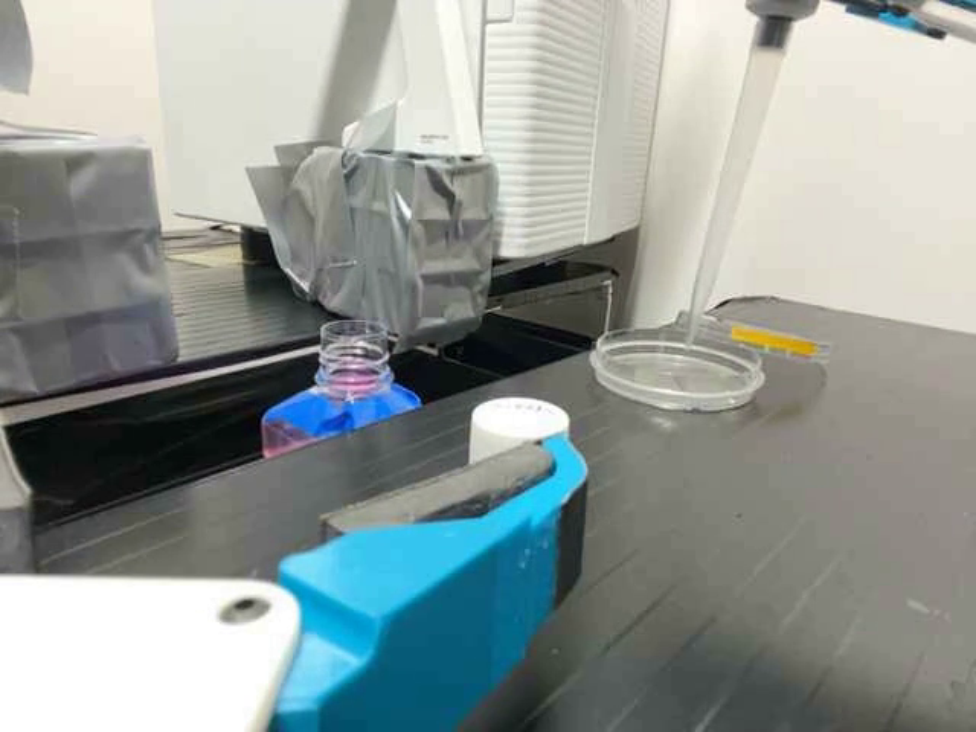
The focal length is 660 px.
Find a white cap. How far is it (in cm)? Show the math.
Location: (520, 427)
Edge pixels: (470, 435), (560, 408)
Apparent span = √((560 - 470)² + (435 - 408)²) = 94 px
Actual span ≈ 3.9 cm
Distance from the camera = focal length × actual span / apparent span = 660 × 3.9 / 94 = 27.4 cm
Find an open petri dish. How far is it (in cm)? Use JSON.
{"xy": [677, 371], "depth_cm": 40.1}
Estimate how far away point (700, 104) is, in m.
0.714
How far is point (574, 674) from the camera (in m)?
0.169
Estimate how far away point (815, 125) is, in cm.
65.3
